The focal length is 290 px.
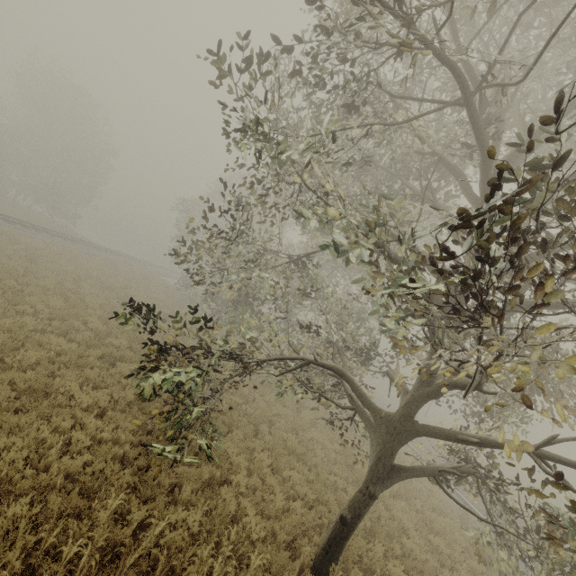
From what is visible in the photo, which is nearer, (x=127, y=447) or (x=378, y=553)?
(x=127, y=447)

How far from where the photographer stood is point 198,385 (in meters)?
4.99

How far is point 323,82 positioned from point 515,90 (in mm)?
4565

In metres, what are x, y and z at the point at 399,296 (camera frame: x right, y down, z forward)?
(1.49, 0.11, 3.85)

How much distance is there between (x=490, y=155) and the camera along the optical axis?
5.90ft

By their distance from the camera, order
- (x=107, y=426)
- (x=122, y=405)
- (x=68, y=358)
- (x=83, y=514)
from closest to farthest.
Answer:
1. (x=83, y=514)
2. (x=107, y=426)
3. (x=122, y=405)
4. (x=68, y=358)

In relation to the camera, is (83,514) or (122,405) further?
(122,405)

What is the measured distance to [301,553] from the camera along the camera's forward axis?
617cm

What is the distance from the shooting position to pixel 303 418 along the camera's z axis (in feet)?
47.2

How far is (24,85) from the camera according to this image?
1189 inches

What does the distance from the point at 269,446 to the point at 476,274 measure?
29.9ft

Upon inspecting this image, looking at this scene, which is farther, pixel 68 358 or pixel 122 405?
pixel 68 358

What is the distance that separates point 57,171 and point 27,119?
646cm

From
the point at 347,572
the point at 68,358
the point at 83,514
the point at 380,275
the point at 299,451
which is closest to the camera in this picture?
the point at 380,275

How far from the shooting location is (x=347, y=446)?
13.5 meters

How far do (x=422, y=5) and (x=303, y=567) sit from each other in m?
9.18

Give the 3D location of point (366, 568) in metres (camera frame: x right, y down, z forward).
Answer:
(1.88, 6.68, 6.87)

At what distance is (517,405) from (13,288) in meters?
19.0

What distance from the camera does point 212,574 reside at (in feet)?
15.1

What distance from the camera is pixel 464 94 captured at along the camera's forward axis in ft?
15.6

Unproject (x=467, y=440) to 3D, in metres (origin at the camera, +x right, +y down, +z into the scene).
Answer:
(3.01, 2.56, 4.83)

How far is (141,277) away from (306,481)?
26.8m

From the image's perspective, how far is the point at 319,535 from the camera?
7375 millimetres
